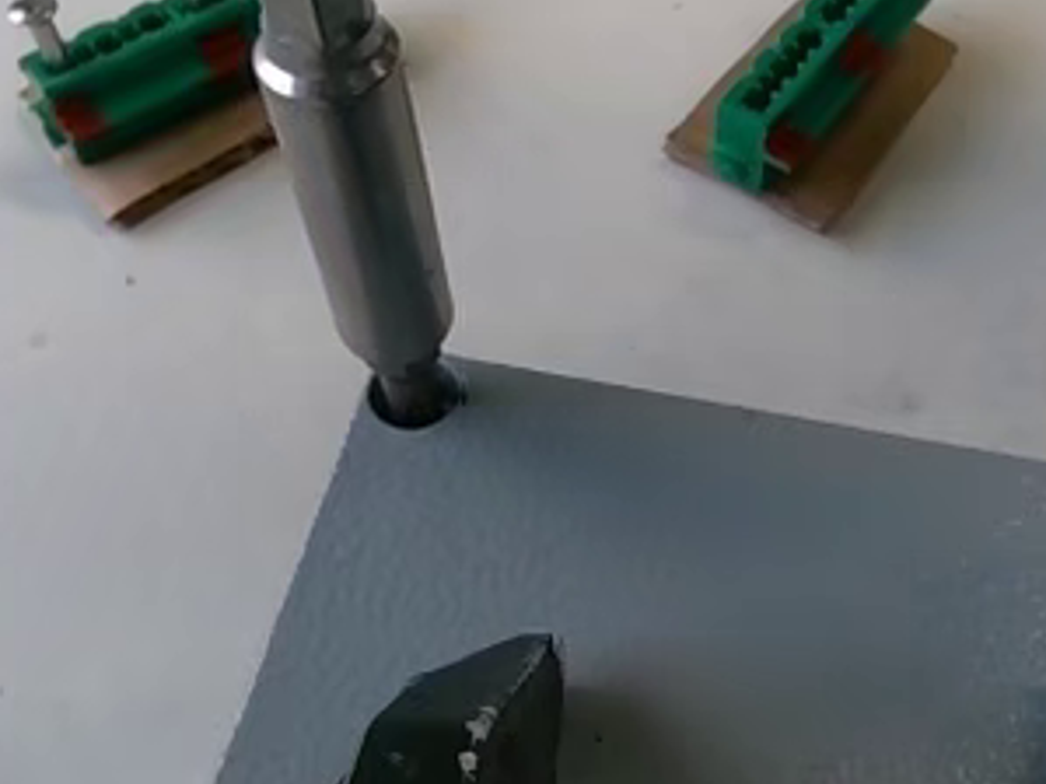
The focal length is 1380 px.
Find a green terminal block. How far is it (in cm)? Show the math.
Position in the image: (792, 99)
Opposite edges: (792, 24), (864, 86)
Apparent size = √((864 - 792)² + (86 - 24)²) = 95 px
Physical size ≈ 1.3 cm
Distance from the camera = focal length × physical size / apparent size = 1380 × 1.3 / 95 = 18.9 cm
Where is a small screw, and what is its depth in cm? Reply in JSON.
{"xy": [36, 12], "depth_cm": 18.3}
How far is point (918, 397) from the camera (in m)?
0.18
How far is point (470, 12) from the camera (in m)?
0.22
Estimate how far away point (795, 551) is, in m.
0.10
